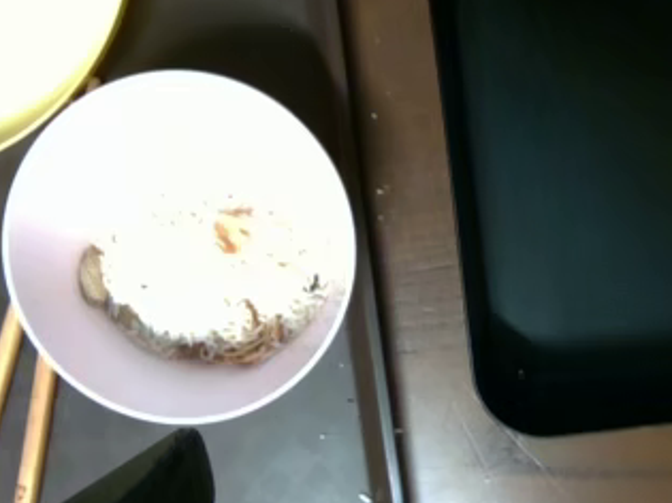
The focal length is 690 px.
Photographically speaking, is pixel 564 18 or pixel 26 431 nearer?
pixel 564 18

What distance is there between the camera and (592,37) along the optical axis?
26.0cm

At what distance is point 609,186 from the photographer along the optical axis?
0.264 meters

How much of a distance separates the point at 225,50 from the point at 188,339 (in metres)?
0.116

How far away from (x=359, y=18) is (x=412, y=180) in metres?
0.068

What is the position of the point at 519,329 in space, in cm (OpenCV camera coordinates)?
(7.5, 3.2, 27.6)

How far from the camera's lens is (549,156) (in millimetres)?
267

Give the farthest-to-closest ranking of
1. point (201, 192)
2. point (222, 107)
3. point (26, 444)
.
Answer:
point (26, 444) > point (201, 192) > point (222, 107)

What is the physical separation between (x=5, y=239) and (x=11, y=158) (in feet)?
0.192

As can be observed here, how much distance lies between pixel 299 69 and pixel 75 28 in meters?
0.088

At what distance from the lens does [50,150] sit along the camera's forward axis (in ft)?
0.845

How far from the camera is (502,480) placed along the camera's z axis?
28.5 cm

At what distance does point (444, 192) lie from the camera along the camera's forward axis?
276 millimetres

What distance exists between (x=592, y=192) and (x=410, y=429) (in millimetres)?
123

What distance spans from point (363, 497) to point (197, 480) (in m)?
0.211

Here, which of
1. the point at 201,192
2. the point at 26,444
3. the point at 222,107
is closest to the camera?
the point at 222,107

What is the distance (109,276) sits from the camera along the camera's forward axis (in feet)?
0.936

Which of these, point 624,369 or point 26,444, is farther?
point 26,444

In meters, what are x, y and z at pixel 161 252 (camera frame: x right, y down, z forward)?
(-0.065, 0.000, 0.281)

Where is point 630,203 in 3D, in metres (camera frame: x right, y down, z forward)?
(0.118, -0.019, 0.263)

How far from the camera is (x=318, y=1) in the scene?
0.908 ft

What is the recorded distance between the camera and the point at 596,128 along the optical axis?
26.3 centimetres
